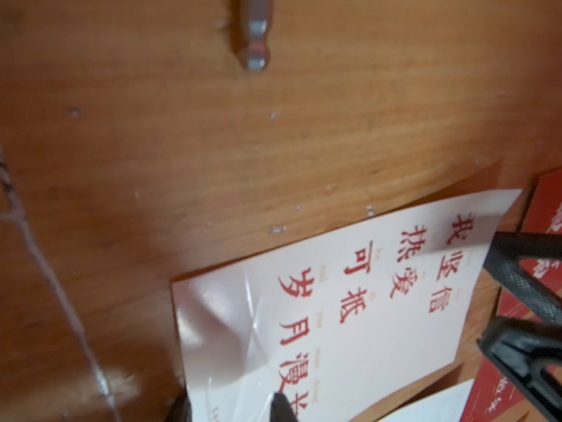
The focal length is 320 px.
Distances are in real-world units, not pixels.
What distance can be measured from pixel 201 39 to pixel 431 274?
130 mm

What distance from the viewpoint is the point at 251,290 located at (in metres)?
0.092

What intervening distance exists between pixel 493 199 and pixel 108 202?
0.157 meters

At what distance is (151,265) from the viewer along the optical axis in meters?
0.071

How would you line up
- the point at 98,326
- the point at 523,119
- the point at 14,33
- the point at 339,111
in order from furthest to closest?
the point at 523,119 → the point at 339,111 → the point at 98,326 → the point at 14,33

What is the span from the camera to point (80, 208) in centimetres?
5.9

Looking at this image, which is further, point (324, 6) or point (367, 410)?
point (367, 410)

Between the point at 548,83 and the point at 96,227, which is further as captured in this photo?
the point at 548,83

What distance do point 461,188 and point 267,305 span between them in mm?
95

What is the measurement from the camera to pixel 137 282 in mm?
70

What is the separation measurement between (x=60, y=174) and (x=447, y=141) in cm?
12.5

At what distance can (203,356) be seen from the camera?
8.7cm

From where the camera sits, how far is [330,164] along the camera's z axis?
9.7 centimetres

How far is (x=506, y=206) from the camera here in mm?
167

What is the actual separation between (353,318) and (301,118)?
0.077m

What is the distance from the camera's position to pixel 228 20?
6.8cm

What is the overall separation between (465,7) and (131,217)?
0.378ft

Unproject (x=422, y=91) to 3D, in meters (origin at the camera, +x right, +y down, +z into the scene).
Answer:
(0.043, -0.035, 0.112)

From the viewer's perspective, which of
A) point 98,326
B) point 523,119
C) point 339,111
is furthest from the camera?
point 523,119

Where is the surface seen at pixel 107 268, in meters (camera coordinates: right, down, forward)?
(-0.039, 0.012, 0.065)

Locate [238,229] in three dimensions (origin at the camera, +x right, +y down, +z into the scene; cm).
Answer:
(-1.2, 0.5, 8.4)

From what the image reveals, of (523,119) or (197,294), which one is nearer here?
(197,294)

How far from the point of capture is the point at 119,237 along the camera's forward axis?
6.5cm
